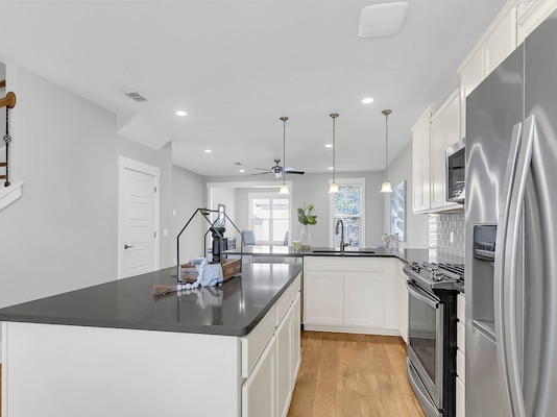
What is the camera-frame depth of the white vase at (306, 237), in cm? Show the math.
Edges: (305, 224), (305, 250)
True size parallel to the image plane ~ 33.3 cm
Apparent size = 250 - 224 = 26 px
Focal length ~ 310 px
Depth = focal length * true size / apparent size = 310 * 33.3 / 26 = 397.0 cm
